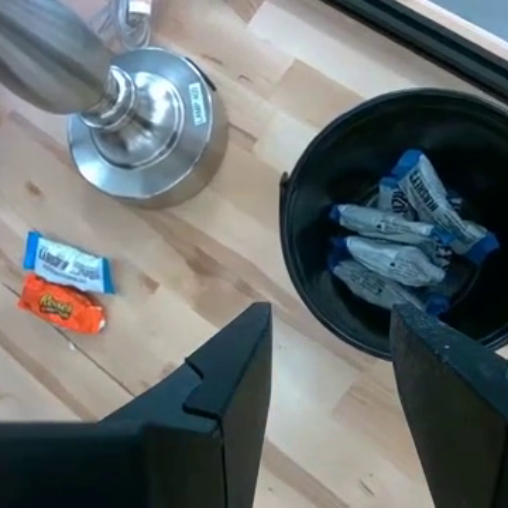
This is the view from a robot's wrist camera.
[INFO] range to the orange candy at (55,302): 38 centimetres.
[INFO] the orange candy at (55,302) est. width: 3 centimetres.
